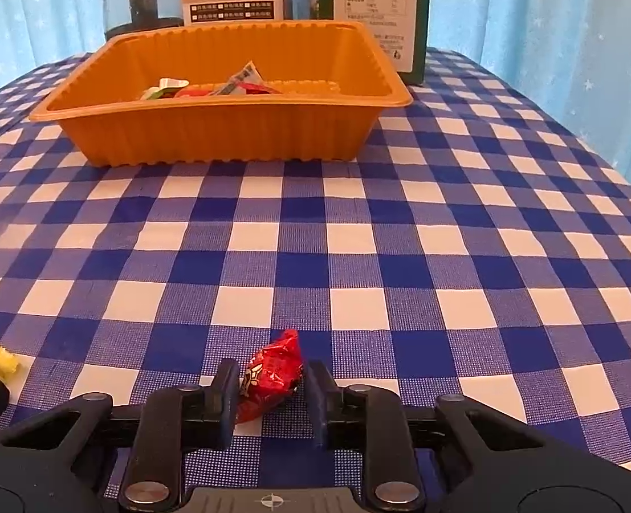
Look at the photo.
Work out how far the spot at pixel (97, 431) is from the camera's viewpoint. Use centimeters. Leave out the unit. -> 7.1
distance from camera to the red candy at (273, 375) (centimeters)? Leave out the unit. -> 13.7
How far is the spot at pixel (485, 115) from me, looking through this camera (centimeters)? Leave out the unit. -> 41.0
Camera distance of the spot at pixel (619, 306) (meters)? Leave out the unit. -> 0.210
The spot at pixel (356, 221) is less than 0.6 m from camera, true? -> Yep.
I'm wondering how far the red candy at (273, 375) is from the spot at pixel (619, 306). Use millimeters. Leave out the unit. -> 213
